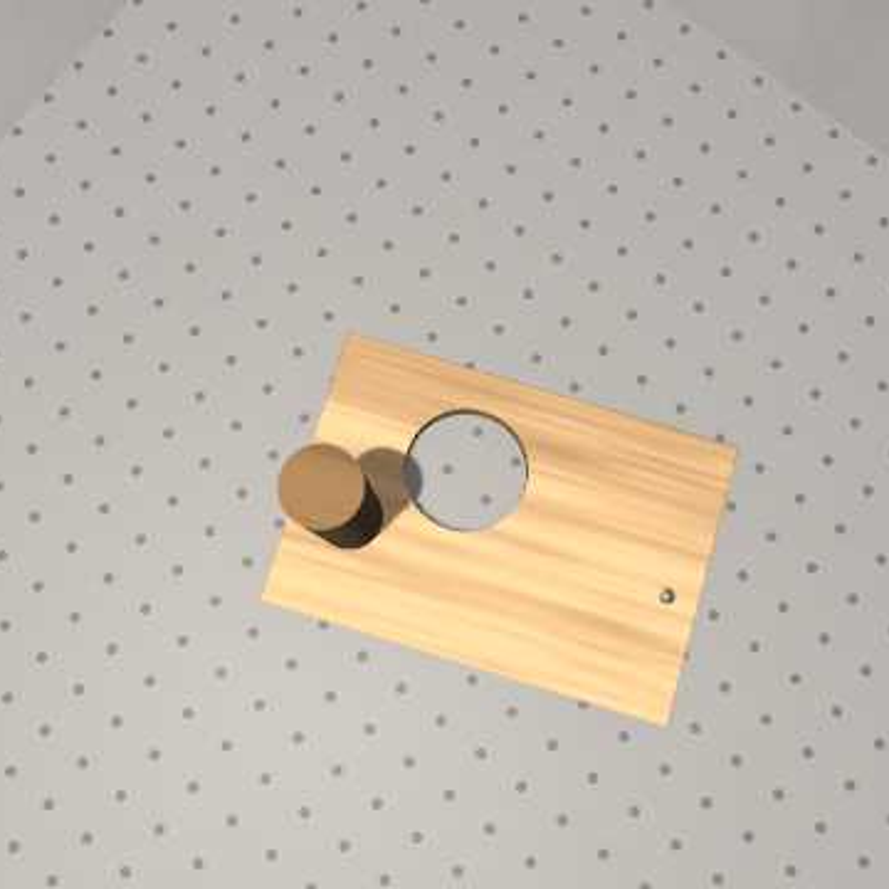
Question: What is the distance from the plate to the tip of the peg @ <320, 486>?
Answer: roughly 6.9cm

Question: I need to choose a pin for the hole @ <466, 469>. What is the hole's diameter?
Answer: roughly 3.6cm

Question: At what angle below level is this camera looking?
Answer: roughly 80 degrees

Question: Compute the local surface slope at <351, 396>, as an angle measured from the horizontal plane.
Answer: roughly 0 degrees

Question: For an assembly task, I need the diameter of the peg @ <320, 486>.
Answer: roughly 1.9cm

